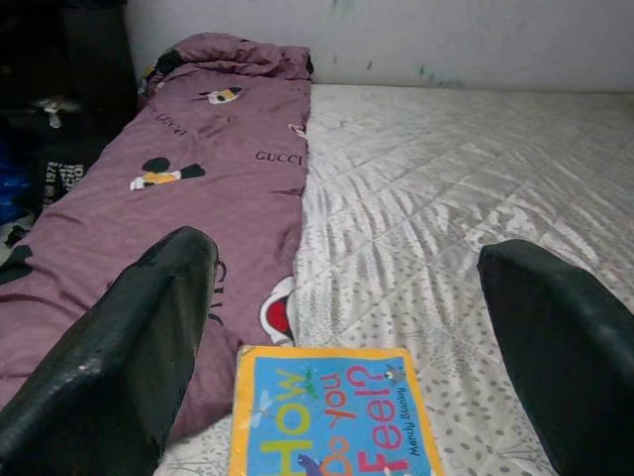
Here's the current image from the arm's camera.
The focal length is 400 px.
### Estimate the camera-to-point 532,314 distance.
Approximately 0.079 m

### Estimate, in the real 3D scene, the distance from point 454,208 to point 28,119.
Approximately 1.107 m

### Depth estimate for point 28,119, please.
Approximately 1.072 m

